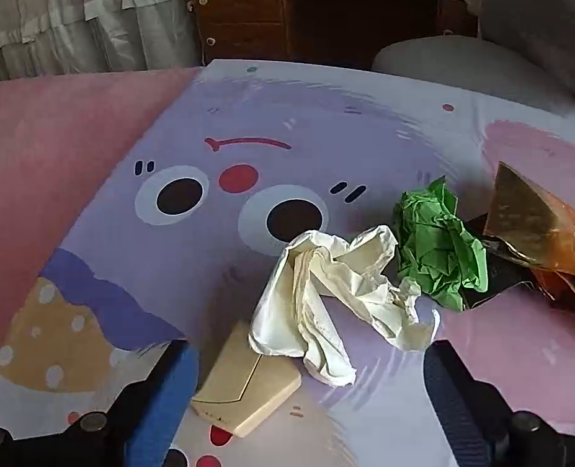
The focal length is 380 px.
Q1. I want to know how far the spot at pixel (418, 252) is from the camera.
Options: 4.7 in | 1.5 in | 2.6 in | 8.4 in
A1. 8.4 in

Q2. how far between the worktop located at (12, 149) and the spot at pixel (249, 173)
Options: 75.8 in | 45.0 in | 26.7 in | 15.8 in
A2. 26.7 in

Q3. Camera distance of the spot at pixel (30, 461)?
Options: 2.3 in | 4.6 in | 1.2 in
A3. 2.3 in

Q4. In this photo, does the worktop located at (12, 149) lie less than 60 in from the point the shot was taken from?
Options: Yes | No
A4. Yes

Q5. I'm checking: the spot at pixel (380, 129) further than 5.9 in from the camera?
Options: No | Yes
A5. Yes

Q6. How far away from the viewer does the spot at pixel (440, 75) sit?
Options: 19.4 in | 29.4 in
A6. 29.4 in

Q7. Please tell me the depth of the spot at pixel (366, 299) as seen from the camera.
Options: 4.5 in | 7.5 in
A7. 7.5 in

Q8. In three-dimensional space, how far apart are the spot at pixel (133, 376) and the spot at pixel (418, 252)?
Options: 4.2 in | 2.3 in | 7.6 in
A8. 7.6 in

